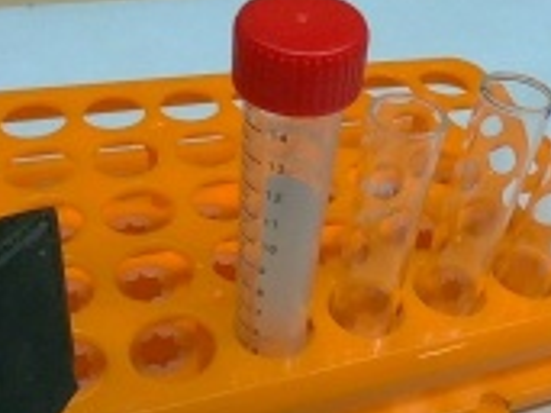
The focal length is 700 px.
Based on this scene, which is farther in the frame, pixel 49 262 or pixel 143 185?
pixel 143 185

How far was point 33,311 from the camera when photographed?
8.1 cm

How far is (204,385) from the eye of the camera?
14.7 cm

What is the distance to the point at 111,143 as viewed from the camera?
205 mm

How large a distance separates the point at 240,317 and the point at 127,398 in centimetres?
2.8

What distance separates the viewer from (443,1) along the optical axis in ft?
1.327

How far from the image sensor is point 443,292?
6.44 inches

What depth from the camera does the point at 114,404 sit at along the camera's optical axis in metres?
0.143

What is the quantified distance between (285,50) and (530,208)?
85 millimetres

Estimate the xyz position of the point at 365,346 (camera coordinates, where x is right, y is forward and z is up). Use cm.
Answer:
(2.1, 15.7, -3.2)

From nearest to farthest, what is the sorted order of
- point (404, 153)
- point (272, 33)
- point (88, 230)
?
1. point (272, 33)
2. point (404, 153)
3. point (88, 230)

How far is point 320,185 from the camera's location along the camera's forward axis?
12.4 centimetres

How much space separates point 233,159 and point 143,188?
0.093ft

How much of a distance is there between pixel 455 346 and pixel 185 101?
11.7 cm

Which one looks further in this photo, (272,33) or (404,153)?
(404,153)

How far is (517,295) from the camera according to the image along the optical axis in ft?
0.558

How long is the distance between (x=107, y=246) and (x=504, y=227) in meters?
0.094

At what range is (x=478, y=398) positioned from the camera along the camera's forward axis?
0.179 meters

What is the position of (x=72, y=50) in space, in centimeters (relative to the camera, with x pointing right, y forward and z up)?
(-9.1, 32.9, 7.1)

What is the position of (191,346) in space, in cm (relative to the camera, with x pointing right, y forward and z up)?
(-1.8, 16.2, -3.2)

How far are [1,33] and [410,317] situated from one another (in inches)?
10.06

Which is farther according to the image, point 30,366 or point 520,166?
point 520,166

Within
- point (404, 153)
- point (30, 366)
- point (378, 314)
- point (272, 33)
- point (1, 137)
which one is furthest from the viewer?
point (1, 137)
